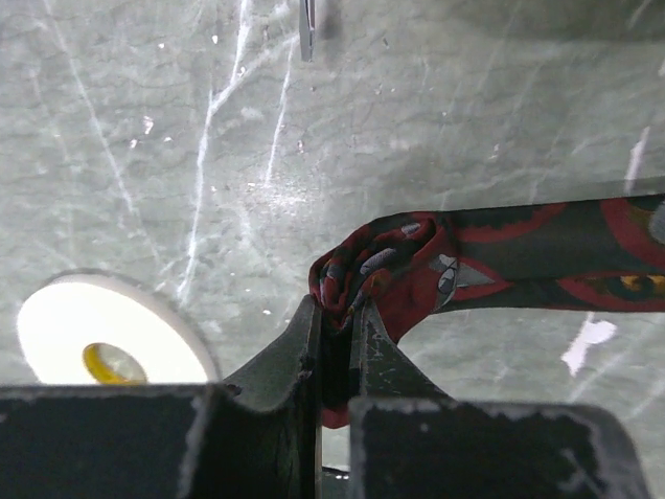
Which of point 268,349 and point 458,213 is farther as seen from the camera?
point 458,213

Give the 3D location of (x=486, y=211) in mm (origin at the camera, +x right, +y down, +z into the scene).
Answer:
(61, -15, 173)

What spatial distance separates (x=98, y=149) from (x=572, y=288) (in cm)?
21.2

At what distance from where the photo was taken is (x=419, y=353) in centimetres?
21.9

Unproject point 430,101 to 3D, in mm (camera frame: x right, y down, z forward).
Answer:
(36, -54, 162)

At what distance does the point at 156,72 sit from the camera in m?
0.185

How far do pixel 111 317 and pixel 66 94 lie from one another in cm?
11.4

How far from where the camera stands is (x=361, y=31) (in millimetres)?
157

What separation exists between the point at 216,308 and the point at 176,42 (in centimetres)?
12.6

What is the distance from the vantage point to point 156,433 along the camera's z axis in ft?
0.107

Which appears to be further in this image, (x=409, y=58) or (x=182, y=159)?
(x=182, y=159)

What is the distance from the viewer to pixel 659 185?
0.506ft

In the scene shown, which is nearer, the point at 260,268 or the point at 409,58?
the point at 409,58

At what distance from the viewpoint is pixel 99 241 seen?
0.778 ft

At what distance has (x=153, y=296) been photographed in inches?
9.72

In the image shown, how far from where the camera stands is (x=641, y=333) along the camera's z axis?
0.602 feet

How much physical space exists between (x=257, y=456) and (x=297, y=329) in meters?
0.064

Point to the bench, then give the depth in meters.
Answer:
(78, 125), 0.206 meters
